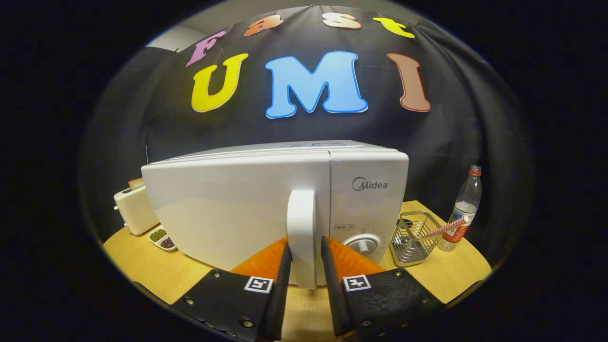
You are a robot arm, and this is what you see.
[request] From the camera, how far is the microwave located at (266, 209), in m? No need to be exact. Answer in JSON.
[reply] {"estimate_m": 0.13}
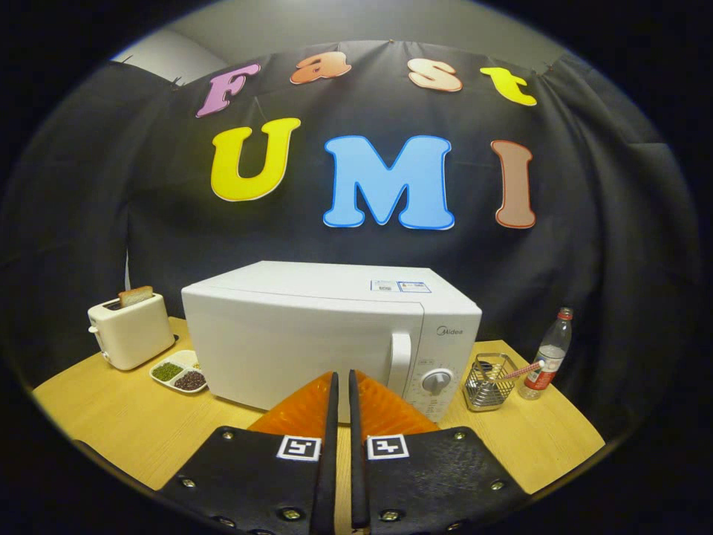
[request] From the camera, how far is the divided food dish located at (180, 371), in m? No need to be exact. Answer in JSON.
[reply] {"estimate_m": 0.37}
